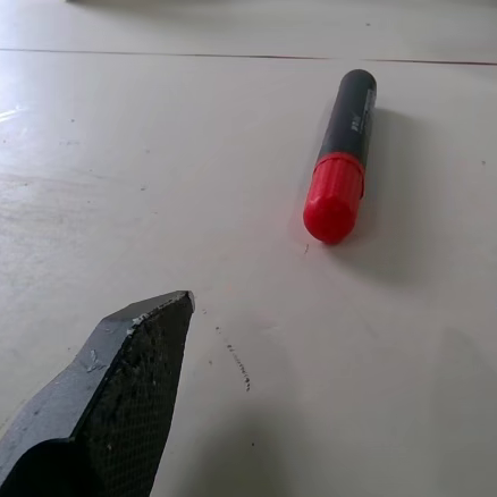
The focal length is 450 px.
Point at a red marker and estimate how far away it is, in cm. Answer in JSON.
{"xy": [338, 180], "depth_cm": 14.6}
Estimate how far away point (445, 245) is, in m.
0.149
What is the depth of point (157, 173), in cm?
17.8
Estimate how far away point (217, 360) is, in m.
0.116
